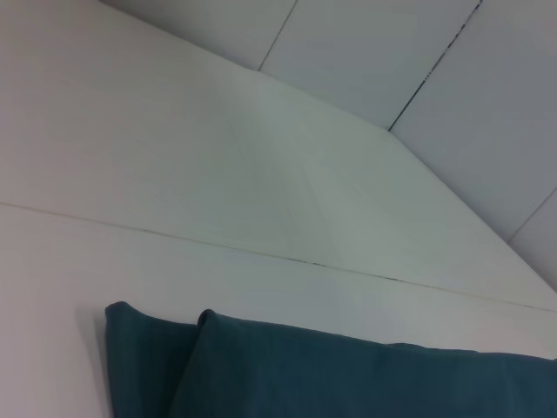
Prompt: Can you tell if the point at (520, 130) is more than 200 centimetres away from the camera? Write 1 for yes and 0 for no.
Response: 0

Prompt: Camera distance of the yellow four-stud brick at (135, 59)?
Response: Not in the image

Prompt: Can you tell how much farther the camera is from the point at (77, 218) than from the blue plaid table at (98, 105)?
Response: Not visible

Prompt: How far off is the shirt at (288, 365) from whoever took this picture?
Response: Around 32.0 centimetres

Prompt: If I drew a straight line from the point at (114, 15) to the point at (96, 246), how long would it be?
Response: Around 56.5 centimetres

